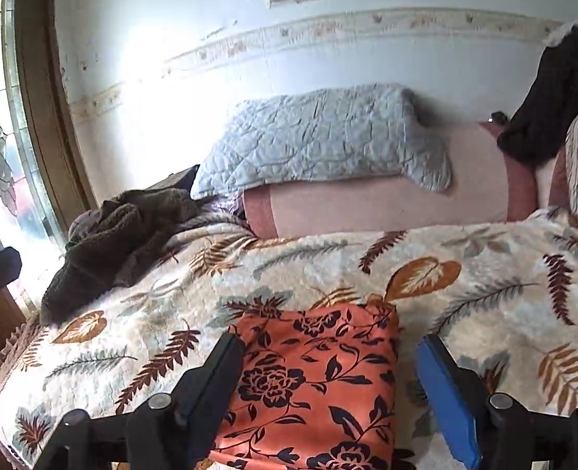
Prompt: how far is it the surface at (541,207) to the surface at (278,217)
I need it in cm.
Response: 73.4 centimetres

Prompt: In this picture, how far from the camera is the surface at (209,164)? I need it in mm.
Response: 806 millimetres

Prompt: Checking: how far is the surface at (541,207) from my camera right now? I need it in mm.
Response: 668 millimetres

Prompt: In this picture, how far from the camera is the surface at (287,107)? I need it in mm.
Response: 868 millimetres

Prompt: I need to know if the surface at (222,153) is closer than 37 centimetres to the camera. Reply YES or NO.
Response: NO

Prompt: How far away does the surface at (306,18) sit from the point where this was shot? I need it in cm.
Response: 85.8 centimetres

